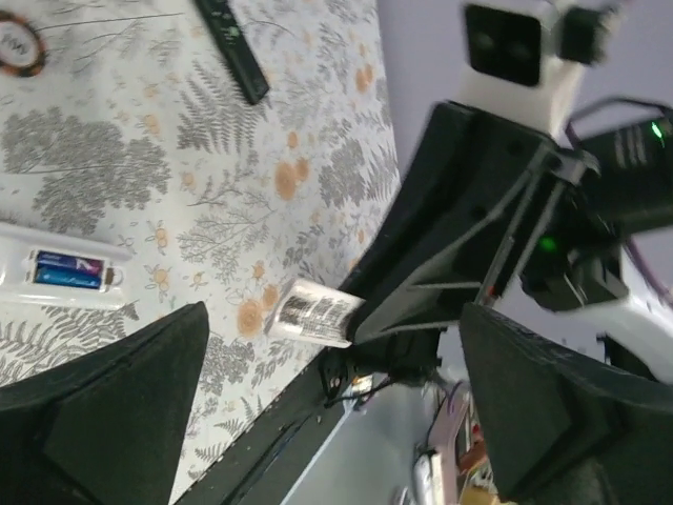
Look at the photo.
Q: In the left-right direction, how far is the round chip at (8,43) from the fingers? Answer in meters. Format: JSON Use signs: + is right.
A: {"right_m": -0.211}
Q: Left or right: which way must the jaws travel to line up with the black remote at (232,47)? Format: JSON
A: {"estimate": "left"}
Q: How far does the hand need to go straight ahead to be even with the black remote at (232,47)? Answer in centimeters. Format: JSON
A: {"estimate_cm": 37.0}
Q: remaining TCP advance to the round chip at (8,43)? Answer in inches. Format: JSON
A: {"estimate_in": 8.1}
